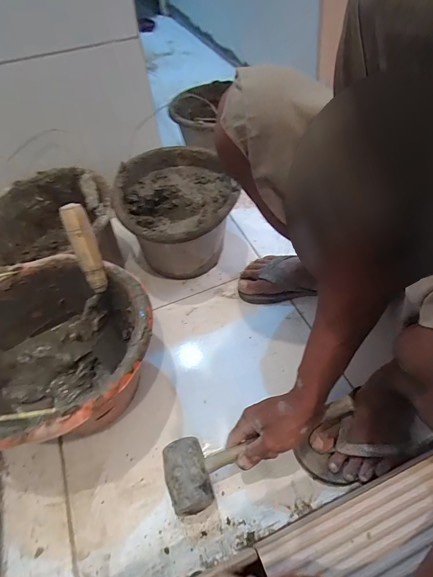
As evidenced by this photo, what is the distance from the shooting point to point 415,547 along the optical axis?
0.29m

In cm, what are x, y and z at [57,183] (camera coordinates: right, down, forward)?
(-35.0, -23.2, 70.3)

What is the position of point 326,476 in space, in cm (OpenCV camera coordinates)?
(16.4, 28.0, 47.5)

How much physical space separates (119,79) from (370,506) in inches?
35.57

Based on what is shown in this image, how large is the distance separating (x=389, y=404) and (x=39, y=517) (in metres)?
0.55

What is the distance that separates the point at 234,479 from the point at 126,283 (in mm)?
349

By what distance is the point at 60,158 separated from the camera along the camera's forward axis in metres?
0.81

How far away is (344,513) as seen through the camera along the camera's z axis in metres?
0.30

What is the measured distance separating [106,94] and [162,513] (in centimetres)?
89.7

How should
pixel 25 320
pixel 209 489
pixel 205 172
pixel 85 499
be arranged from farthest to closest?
pixel 205 172 → pixel 25 320 → pixel 85 499 → pixel 209 489

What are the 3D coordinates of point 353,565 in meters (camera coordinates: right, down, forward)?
(0.121, 0.245, 0.282)

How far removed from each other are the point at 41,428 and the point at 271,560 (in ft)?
0.91

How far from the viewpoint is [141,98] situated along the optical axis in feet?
2.89

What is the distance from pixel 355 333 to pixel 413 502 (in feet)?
0.60

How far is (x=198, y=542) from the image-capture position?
0.45m

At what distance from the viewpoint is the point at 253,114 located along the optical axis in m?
0.34

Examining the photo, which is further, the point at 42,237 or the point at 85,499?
the point at 42,237

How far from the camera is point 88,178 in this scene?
0.60 meters

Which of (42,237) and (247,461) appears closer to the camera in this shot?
(247,461)

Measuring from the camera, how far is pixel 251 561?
29.5 centimetres

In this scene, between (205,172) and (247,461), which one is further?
(205,172)

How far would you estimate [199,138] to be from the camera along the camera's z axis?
0.81 metres

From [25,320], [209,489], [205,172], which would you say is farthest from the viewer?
[205,172]
